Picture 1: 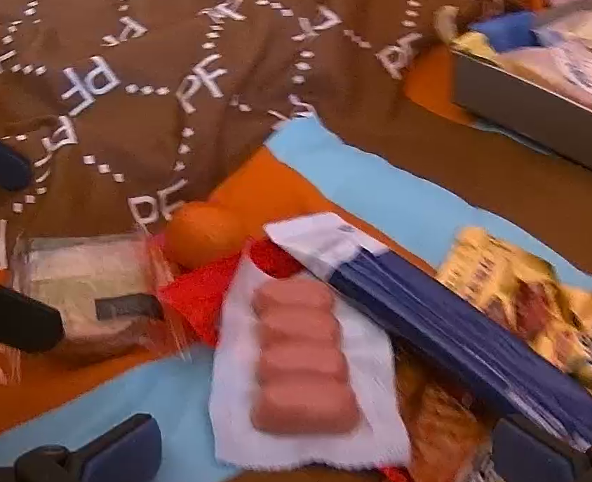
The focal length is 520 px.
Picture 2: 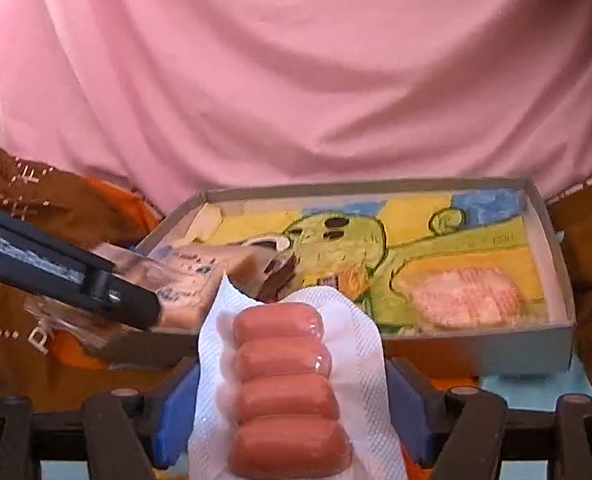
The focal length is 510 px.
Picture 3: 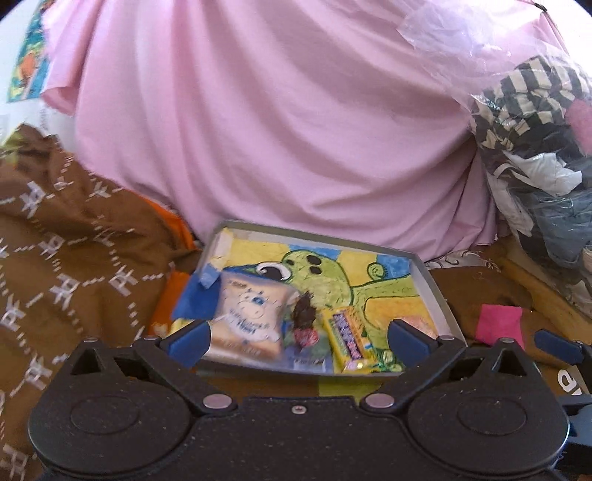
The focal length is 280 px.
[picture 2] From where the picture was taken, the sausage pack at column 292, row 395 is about 130 mm away.
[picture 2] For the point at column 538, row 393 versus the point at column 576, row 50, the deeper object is the point at column 576, row 50.
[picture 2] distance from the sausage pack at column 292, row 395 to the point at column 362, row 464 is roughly 26 mm
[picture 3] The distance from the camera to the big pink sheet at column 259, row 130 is 404 mm.
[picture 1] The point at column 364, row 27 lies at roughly 327 mm from the camera.
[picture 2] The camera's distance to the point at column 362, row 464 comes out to 122 mm.
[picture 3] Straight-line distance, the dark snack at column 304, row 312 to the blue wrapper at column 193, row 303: 135 mm.
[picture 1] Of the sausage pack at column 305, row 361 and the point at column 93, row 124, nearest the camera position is the sausage pack at column 305, row 361.
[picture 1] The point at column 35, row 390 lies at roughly 165 mm from the camera.
